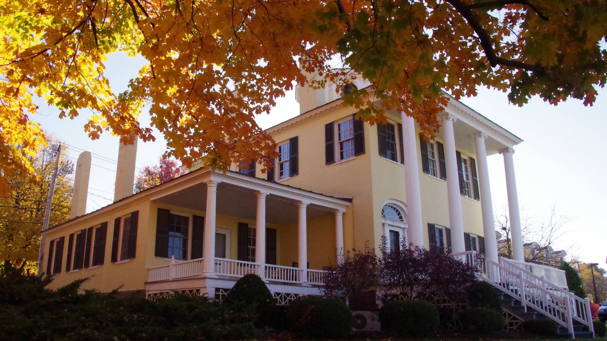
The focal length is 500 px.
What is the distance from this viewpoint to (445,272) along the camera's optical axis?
13977mm

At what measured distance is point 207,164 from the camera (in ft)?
32.1

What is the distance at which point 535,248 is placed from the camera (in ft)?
114

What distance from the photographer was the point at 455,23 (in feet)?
21.8

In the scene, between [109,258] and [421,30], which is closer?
[421,30]

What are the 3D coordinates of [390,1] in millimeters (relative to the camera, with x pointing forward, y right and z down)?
(5617, 988, -1920)

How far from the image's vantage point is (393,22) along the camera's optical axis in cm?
553

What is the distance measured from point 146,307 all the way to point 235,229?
10.7 metres

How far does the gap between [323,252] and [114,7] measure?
43.1ft

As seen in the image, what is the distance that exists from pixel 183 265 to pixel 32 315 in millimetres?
6735

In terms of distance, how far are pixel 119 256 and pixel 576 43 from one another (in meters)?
17.3

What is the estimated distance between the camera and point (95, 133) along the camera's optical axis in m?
9.99

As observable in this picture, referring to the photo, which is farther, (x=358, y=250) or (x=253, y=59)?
(x=358, y=250)

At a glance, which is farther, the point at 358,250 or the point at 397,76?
the point at 358,250

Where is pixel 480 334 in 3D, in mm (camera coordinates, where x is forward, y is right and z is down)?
(12945, 4623, 4299)

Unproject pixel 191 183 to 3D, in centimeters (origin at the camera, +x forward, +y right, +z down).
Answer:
(1622, -366, 42)

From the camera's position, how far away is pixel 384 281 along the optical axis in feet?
49.1

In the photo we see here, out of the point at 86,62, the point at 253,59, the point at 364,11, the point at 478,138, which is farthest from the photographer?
the point at 478,138

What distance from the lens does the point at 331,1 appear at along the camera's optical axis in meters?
6.85

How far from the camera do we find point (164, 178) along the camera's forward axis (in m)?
44.8

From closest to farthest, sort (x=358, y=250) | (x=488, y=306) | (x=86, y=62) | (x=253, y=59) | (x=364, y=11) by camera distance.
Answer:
(x=364, y=11)
(x=253, y=59)
(x=86, y=62)
(x=488, y=306)
(x=358, y=250)

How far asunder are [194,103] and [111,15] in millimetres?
3438

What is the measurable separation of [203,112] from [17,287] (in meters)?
5.77
